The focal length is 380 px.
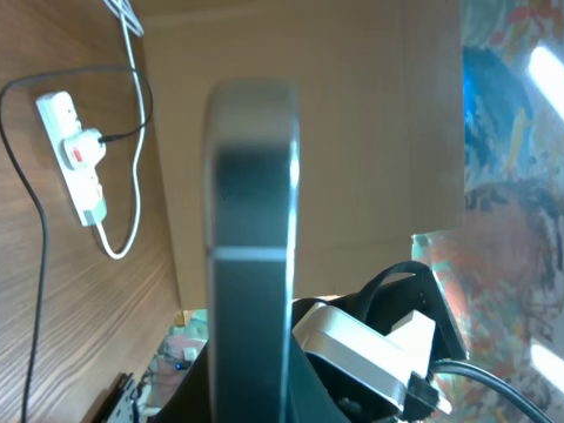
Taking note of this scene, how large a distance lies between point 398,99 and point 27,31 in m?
0.79

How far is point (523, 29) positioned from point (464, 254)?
136.5cm

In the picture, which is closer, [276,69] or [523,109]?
[276,69]

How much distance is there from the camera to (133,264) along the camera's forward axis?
2.514ft

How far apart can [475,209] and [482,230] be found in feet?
0.48

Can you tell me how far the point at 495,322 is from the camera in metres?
2.61

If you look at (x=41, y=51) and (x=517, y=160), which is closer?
(x=41, y=51)

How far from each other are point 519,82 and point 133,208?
242.5 centimetres

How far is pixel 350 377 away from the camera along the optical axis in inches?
5.29

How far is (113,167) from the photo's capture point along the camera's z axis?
0.71 meters

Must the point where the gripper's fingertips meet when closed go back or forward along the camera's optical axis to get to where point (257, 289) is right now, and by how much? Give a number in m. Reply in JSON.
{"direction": "back", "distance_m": 0.041}

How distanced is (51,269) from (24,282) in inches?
2.12

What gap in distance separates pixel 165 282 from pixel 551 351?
231.9cm

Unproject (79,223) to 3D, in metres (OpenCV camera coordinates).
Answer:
(-0.319, 0.019, 0.578)

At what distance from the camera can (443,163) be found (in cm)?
98.7

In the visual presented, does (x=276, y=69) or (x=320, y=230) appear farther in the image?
(x=320, y=230)

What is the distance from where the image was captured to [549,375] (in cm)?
228.5

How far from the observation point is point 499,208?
2.47 meters

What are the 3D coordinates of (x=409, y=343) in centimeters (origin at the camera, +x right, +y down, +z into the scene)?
(5.2, 5.4, 15.9)

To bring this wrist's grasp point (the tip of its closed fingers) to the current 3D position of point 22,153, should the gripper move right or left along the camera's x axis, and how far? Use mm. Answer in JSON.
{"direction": "left", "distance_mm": 322}

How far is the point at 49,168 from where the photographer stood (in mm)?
515

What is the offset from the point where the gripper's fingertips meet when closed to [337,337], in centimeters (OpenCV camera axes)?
(2.7, 1.2, 4.4)

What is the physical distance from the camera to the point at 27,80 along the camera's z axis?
0.48m

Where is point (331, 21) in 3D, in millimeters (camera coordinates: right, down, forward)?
(117, -453, 914)

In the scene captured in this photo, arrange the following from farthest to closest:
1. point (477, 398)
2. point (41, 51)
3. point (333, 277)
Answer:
point (477, 398) > point (333, 277) > point (41, 51)

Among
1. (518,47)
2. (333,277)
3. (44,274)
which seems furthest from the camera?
(518,47)

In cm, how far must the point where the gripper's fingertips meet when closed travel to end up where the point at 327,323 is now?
5.5
